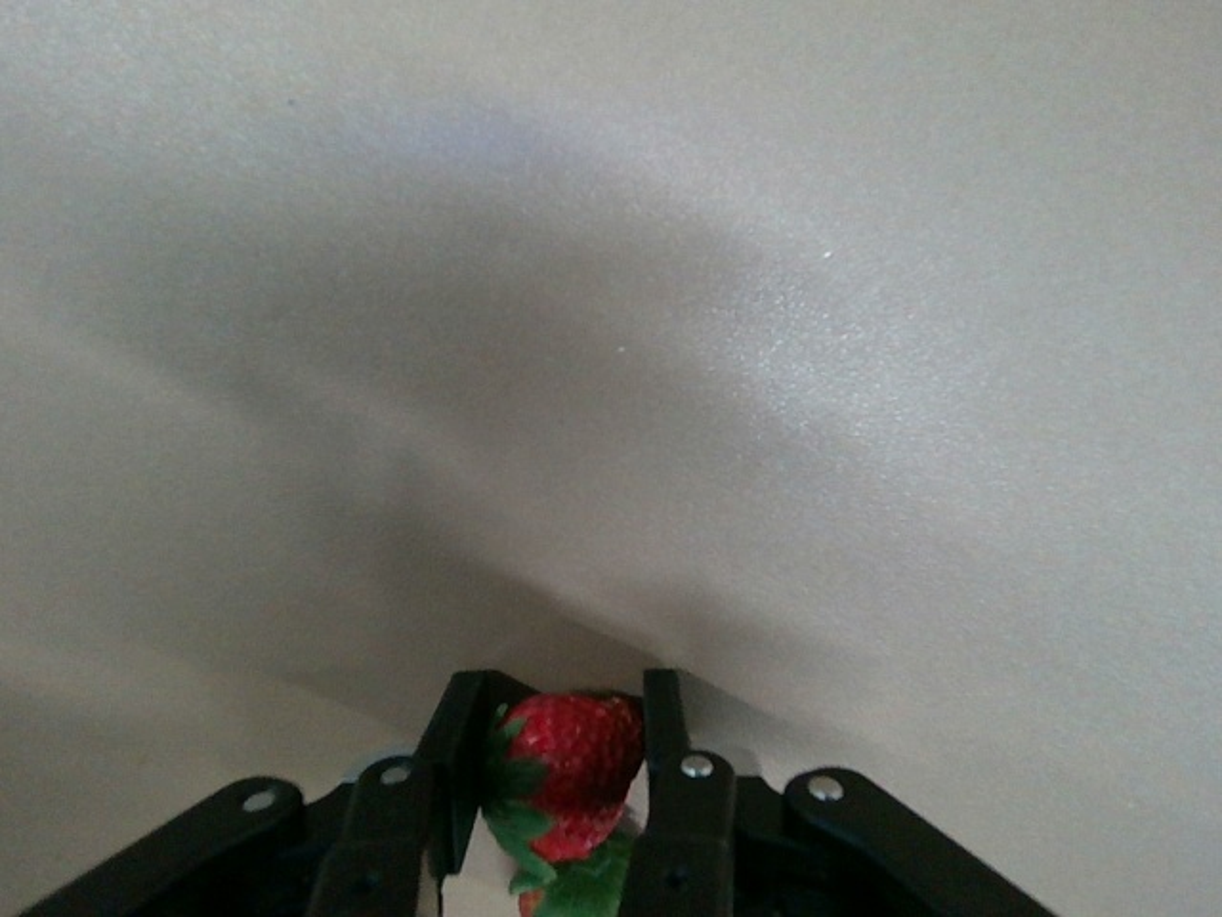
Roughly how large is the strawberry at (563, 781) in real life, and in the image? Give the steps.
True span ~ 3.0 cm
Opposite edges: (563, 694), (563, 860)
Span in the image = 860 - 694 = 166 px
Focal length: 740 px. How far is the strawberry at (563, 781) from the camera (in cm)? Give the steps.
Distance = focal length * true span / span in the image = 740 * 3.0 / 166 = 13.4 cm
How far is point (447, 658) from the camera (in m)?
0.156
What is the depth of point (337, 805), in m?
0.114
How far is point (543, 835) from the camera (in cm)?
13.7
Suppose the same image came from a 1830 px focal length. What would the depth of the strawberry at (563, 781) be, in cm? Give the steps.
Distance = focal length * true span / span in the image = 1830 * 3.0 / 166 = 33.1 cm
